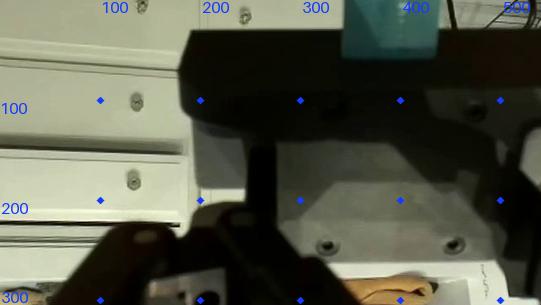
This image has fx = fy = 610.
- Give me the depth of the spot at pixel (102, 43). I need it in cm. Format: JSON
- {"result_cm": 133}
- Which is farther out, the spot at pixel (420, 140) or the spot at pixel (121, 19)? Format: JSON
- {"result": "spot at pixel (121, 19)"}
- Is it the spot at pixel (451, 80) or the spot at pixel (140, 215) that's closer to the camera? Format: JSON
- {"result": "spot at pixel (451, 80)"}
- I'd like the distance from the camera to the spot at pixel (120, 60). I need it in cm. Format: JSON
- {"result_cm": 133}
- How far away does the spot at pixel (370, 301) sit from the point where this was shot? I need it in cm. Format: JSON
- {"result_cm": 132}
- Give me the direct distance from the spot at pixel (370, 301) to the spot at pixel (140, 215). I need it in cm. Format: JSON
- {"result_cm": 52}
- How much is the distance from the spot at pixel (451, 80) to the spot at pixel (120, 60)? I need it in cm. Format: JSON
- {"result_cm": 126}
